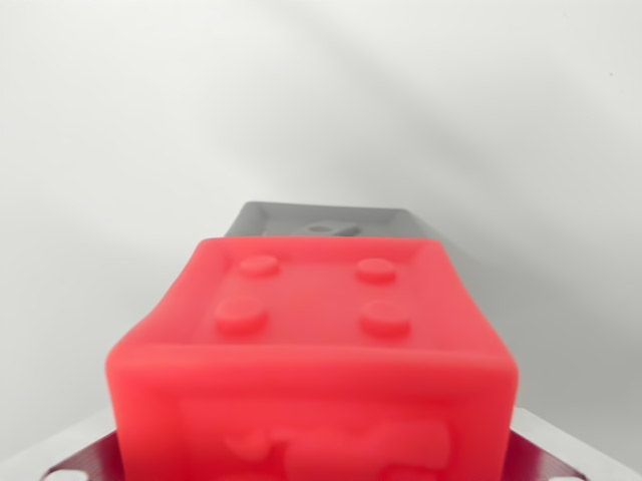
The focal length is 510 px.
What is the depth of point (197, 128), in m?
0.160
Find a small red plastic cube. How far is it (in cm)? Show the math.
Location: (295, 358)
Edges: (108, 358), (512, 358)
Apparent span = 512 - 108 = 404 px
Real span ~ 5.7 cm
Depth = focal length * real span / apparent span = 510 * 5.7 / 404 = 7.2 cm
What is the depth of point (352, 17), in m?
0.151
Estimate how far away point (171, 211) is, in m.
0.167
